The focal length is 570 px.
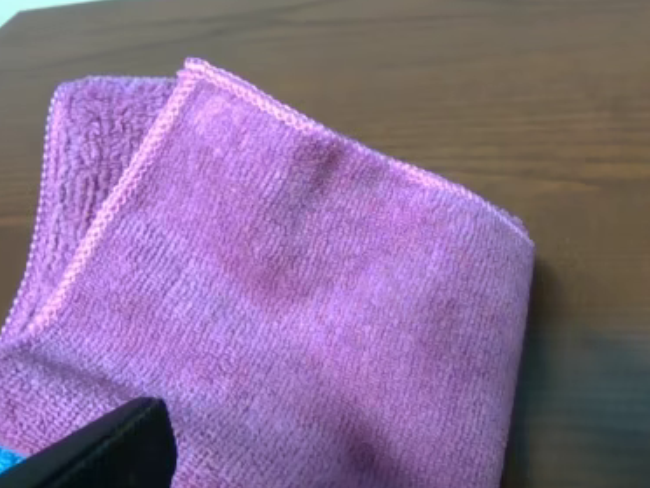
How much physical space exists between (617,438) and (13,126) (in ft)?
1.671

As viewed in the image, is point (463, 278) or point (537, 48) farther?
point (537, 48)

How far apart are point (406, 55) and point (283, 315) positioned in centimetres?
31.1

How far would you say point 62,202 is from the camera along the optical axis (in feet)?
0.604

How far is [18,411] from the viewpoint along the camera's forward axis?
15.7 cm

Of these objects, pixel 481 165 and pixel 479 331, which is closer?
pixel 479 331

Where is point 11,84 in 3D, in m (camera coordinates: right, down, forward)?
(-0.286, -0.148, 0.574)

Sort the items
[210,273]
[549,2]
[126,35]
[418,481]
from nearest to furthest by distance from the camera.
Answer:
[418,481] → [210,273] → [549,2] → [126,35]

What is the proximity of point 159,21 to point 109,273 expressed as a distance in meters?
0.480

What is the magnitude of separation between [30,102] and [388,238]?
1.536ft

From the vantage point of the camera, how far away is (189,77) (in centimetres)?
17.1

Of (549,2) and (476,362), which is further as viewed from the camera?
(549,2)

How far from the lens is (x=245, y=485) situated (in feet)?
0.520

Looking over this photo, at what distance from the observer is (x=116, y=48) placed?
57.2 cm

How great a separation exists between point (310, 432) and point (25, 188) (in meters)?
0.358

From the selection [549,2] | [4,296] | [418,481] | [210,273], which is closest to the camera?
[418,481]

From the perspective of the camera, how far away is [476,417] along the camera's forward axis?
164mm

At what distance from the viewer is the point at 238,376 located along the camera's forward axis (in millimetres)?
174

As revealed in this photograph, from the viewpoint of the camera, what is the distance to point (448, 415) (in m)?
0.163

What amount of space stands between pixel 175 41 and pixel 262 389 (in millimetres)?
456

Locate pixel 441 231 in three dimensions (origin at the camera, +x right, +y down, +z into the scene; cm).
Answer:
(3.7, -0.4, 17.5)

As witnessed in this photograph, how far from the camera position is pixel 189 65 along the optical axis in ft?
0.564

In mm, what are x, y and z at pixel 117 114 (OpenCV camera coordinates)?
(-61, -39, 181)
